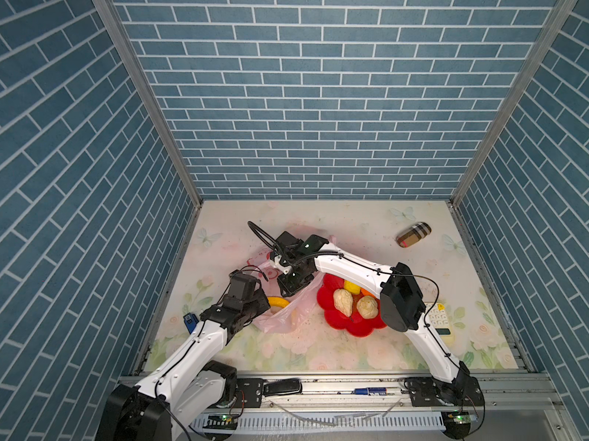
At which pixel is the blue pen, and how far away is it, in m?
(379, 391), 0.748 m
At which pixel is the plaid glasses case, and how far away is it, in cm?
(420, 230), 109.2 cm
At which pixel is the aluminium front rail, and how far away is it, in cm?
(269, 408), 73.3 cm
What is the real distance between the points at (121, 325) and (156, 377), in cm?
45.4
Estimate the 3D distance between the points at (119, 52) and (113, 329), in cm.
78.5
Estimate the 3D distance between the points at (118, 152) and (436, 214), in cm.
119.7
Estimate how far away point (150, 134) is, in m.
0.93
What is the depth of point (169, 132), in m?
1.00
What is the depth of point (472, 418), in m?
0.70
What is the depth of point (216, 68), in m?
0.84
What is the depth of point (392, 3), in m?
0.71
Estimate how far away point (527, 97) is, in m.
0.86
